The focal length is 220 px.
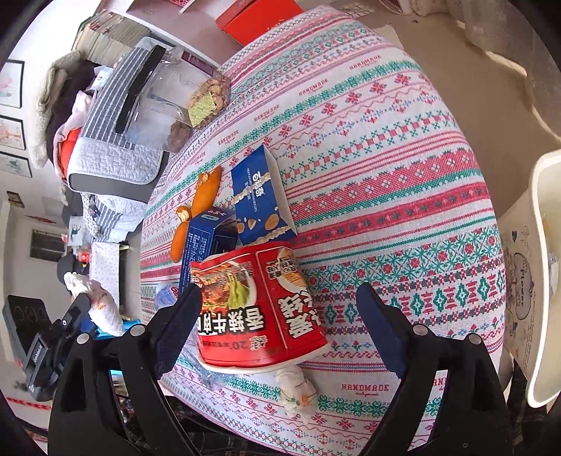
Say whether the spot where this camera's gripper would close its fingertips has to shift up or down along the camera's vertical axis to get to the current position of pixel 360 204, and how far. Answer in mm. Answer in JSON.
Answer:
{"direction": "up", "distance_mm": 56}

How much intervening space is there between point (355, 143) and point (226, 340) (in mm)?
194

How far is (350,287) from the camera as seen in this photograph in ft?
0.532

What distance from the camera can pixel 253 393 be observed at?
0.641 feet

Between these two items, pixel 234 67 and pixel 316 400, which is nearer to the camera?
pixel 316 400

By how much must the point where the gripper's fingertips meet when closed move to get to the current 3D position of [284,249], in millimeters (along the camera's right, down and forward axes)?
(2, -20, 52)

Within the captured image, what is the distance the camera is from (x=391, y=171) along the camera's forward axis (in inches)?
6.02

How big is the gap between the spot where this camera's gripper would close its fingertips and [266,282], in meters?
0.031

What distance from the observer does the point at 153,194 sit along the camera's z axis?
0.490m

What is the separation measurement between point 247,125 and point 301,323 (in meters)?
0.256

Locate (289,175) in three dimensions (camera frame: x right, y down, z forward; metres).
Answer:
(0.009, -0.055, 0.217)

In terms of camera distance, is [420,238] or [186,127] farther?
[186,127]

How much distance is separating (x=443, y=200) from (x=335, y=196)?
0.092m

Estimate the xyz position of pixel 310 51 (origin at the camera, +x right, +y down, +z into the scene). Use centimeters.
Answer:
(4.1, -25.0, 22.5)

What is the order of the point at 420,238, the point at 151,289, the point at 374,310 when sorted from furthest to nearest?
the point at 151,289, the point at 420,238, the point at 374,310

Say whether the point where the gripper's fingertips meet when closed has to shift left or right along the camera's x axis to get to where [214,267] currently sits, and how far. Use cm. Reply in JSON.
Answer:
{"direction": "left", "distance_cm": 5.4}

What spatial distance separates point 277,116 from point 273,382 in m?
0.305

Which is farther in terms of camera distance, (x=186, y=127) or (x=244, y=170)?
(x=186, y=127)

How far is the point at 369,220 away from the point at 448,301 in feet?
0.292

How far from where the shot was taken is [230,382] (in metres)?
0.219

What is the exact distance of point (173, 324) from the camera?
0.251 feet

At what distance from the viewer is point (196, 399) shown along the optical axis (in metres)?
0.259

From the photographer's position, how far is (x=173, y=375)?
0.305m

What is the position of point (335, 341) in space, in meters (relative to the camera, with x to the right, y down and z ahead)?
(0.046, 0.094, 0.159)

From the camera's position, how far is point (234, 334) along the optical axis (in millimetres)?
138

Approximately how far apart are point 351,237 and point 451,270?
0.085 meters

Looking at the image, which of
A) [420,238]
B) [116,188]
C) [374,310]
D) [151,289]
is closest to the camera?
[374,310]
